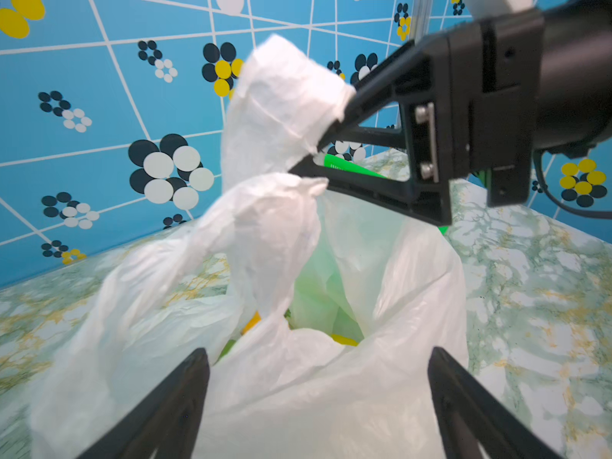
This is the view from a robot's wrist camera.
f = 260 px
the spot at (159, 109) depth ... 51 cm
front-most of the spot at (597, 248), the spot at (43, 351) ... the spot at (43, 351)
the spot at (67, 318) depth (from camera) ... 44 cm
